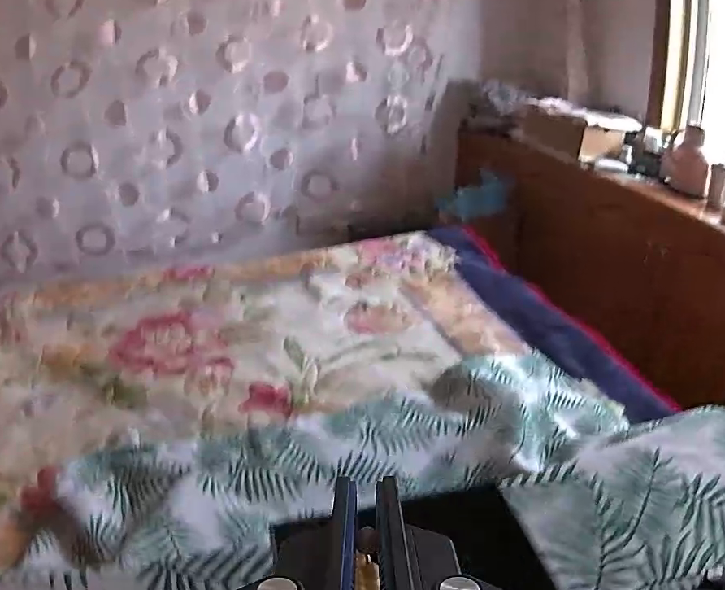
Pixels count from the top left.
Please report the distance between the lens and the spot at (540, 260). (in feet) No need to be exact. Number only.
6
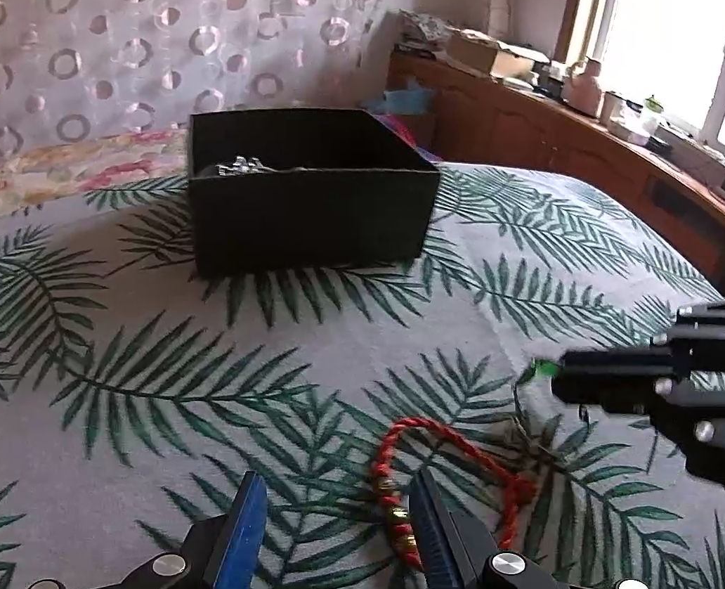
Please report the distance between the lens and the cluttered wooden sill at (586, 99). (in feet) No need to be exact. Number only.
5
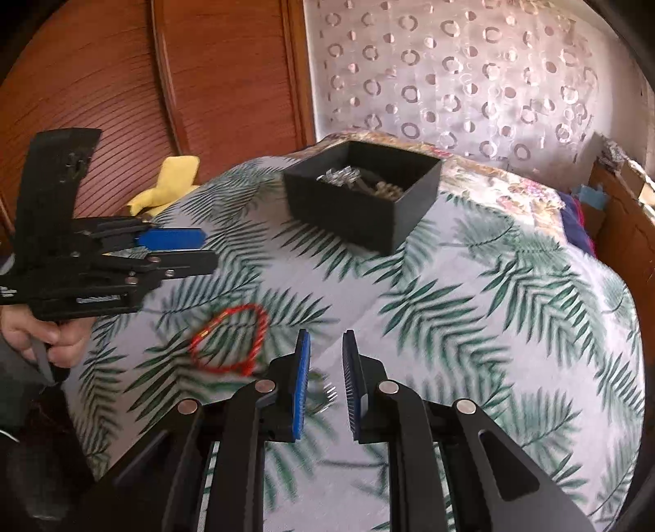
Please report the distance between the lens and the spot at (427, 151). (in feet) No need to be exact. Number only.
4
